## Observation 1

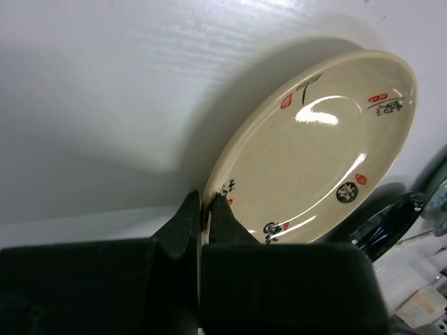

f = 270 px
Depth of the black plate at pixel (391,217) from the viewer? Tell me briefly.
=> Depth: 286 mm.
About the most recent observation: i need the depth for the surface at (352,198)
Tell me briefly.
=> 206 mm.
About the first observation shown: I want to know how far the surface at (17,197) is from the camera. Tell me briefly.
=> Estimated at 105 mm.
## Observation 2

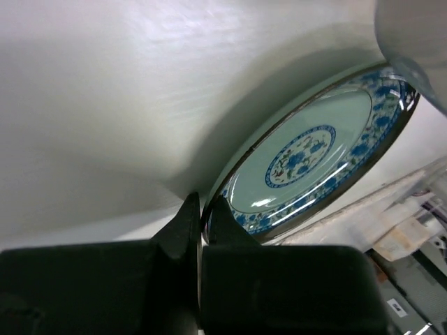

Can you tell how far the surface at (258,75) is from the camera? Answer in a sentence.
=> The camera is 109 mm from the surface at (258,75).
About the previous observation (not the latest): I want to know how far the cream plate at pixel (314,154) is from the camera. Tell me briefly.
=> 172 mm or so.
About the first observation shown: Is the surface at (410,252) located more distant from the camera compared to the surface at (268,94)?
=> Yes.
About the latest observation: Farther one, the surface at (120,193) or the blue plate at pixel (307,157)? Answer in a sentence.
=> The more distant is the blue plate at pixel (307,157).
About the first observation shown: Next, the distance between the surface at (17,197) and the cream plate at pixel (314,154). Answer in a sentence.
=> The distance is about 153 mm.
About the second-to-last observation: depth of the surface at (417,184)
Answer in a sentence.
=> It's 290 mm away.
